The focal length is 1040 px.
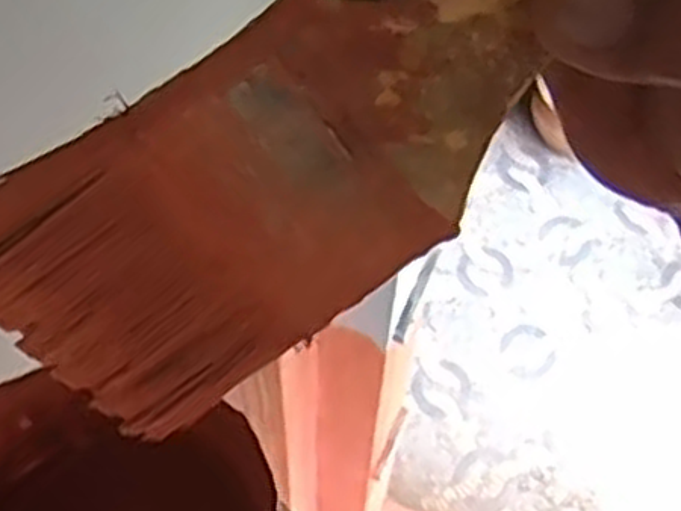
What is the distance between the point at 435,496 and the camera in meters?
2.86

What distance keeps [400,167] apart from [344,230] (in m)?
0.02

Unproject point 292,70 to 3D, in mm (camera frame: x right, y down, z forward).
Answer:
(-8, -33, 184)

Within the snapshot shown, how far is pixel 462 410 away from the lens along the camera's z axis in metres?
2.92

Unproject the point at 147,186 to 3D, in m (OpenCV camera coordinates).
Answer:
(-0.034, -0.012, 0.187)

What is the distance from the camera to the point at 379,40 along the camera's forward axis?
186 millimetres

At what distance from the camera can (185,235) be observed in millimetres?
193

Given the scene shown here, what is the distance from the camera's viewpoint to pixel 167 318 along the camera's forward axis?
0.657 feet

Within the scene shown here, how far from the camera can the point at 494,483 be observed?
286.6 cm

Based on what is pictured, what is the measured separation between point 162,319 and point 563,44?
0.09 meters

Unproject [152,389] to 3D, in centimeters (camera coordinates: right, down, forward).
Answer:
(-3.6, 2.6, 20.9)

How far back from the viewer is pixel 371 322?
134.0 centimetres

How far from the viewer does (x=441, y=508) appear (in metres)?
2.81

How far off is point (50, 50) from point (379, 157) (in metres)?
0.51

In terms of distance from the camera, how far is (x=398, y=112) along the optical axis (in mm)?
195

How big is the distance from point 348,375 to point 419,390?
96.9 centimetres
